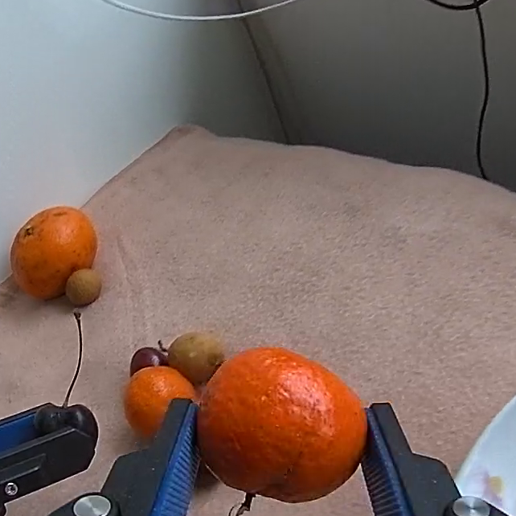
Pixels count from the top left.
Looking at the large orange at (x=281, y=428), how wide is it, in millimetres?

37

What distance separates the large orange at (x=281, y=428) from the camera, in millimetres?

98

